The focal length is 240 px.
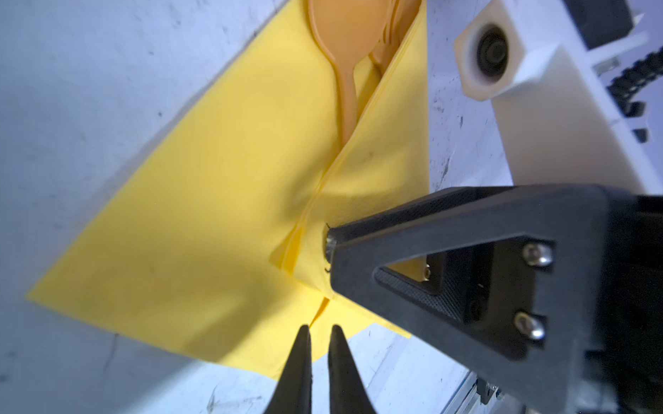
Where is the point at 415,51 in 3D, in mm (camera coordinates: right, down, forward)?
(41, -73, 120)

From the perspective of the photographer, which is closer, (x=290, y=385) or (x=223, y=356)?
(x=290, y=385)

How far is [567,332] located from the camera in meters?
0.07

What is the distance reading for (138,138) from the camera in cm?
7.0

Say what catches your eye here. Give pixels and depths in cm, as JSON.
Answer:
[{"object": "orange-gold spoon", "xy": [343, 39], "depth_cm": 10.2}]

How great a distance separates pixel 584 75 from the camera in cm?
8.5

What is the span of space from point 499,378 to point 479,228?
0.04 meters

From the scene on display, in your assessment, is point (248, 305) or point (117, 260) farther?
point (248, 305)

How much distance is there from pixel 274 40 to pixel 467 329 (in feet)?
0.40

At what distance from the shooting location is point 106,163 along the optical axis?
0.07 metres

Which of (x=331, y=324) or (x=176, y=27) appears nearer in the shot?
(x=176, y=27)

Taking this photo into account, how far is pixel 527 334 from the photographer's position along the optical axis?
0.261 ft

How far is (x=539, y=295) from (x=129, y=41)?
143 millimetres

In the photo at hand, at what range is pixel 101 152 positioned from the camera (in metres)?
0.07

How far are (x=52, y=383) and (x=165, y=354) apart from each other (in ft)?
0.09

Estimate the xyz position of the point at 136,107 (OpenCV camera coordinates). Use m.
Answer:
(-0.058, -0.028, 0.068)

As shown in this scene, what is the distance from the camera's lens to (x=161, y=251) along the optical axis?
7.9 cm

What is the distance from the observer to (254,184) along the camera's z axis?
93 mm
